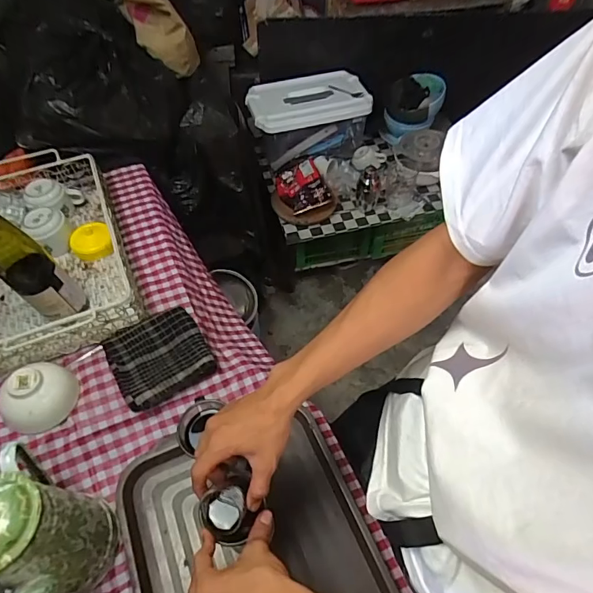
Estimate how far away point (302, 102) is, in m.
1.340
